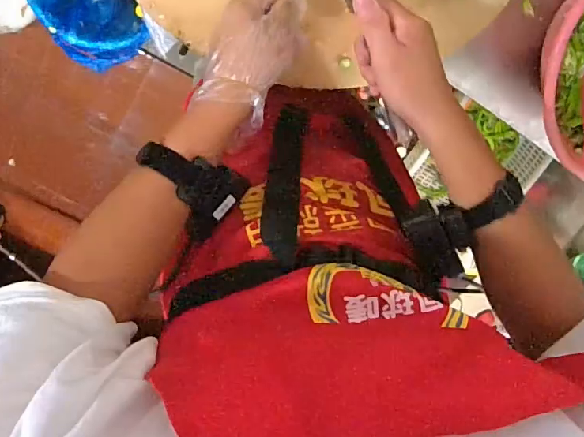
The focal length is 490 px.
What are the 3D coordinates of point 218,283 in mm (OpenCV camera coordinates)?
(-61, 57, 411)

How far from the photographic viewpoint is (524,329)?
1.188 ft

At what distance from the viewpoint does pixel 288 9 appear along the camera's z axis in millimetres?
394

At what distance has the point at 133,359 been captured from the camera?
279 millimetres

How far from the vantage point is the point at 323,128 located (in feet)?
1.892

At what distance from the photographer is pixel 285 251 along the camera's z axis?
0.402 m

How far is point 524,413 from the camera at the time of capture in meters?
0.238

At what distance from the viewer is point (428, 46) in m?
0.360

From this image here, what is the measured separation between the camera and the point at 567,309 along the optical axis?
34.6 cm

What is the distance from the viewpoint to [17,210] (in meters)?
1.529
